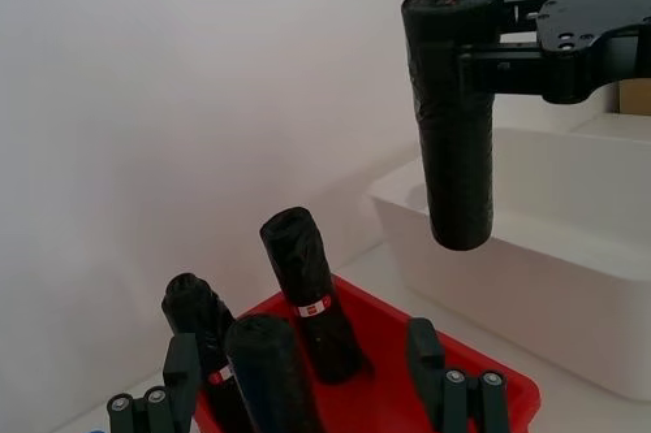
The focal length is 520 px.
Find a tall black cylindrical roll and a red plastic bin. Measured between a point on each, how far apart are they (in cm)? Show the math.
Tall black cylindrical roll: pixel (292, 237), depth ≈ 38.9 cm
Red plastic bin: pixel (373, 412), depth ≈ 41.2 cm
Difference across the image ≈ 15.9 cm
Depth difference = 41.2 − 38.9 = 2.3 cm
Straight-line distance = √(difference across the image² + depth difference²) = √(15.9² + 2.3²) = 16.1 cm
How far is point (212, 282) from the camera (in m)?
0.552
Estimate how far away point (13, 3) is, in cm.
41.6
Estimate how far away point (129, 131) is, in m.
0.480
